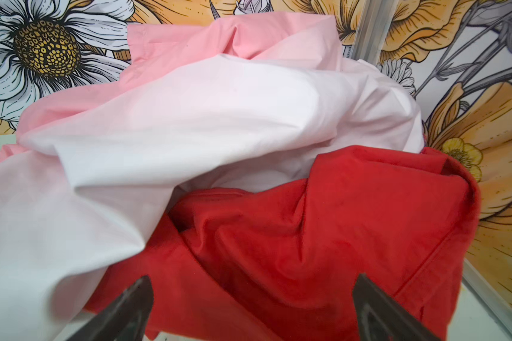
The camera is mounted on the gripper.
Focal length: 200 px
Determine the left-right offset of the cloth at 353,216 from the fingertips. No need to be exact. Right 78 millimeters.
i need the depth for the cloth at 353,216
No need to be exact. 153 millimeters.
